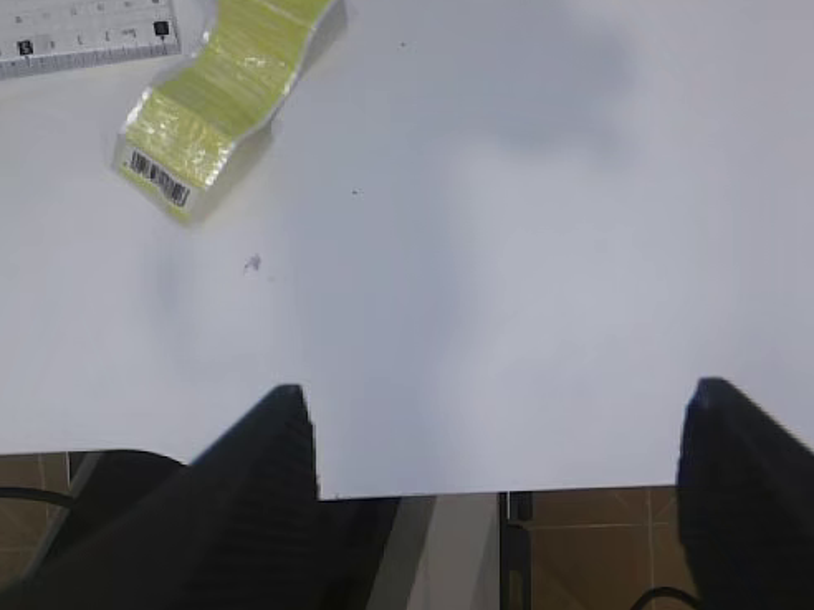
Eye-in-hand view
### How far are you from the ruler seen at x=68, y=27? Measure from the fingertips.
Around 270 millimetres

